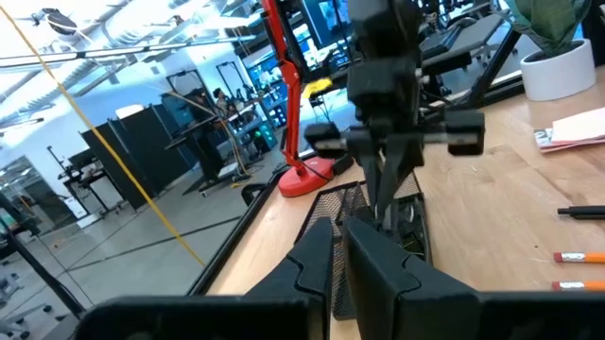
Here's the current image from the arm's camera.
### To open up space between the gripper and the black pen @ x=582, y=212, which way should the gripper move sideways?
left

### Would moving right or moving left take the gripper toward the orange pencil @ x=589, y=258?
right

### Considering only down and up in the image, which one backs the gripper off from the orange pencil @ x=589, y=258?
up

